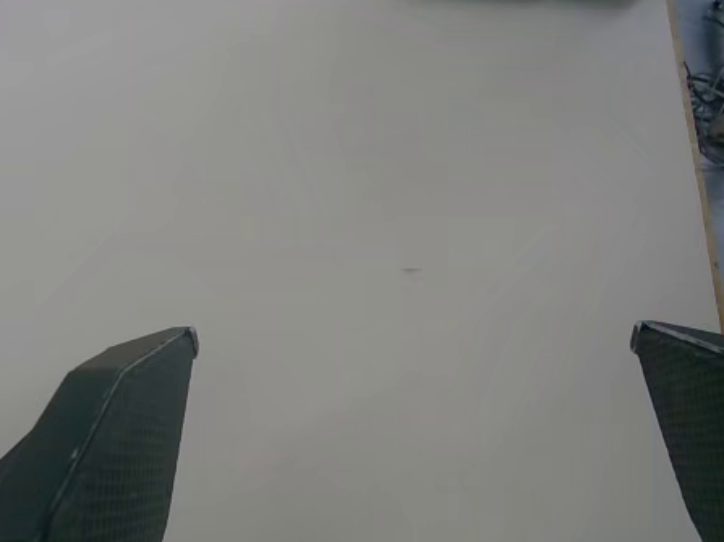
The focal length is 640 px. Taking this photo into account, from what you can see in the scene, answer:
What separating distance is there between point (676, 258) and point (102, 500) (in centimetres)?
22.4

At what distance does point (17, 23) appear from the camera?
0.324 m

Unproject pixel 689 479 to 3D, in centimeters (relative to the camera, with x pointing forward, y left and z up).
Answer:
(8.7, -4.5, -2.9)

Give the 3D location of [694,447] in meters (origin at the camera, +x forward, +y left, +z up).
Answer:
(0.086, -0.045, -0.024)

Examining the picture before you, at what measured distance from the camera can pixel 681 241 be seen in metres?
0.241

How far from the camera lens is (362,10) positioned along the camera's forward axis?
0.326 meters

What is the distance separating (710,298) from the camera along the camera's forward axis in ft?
0.729

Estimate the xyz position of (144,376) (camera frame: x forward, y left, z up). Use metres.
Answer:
(0.077, 0.027, -0.013)

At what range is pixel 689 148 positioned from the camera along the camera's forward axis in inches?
10.90

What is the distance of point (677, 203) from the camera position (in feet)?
0.835

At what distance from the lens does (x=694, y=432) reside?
86 mm

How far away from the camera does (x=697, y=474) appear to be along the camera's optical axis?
85 mm

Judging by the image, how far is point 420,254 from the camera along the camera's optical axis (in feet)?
0.737

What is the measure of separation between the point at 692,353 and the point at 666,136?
225 millimetres
